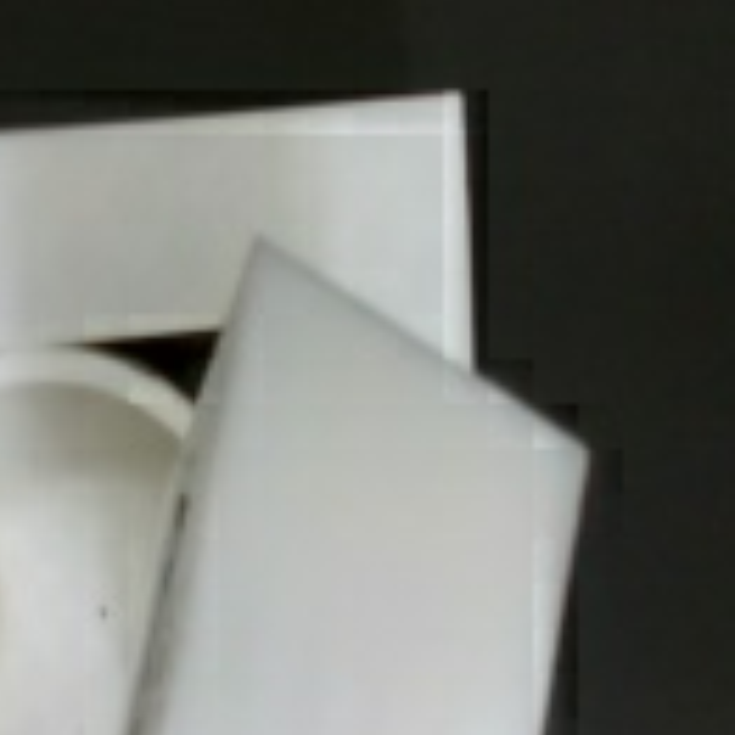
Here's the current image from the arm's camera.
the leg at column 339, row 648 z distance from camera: 3.2 inches
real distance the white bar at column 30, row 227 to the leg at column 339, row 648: 3.3 inches
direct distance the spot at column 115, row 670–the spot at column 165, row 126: 2.4 inches
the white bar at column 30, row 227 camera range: 5.6 inches
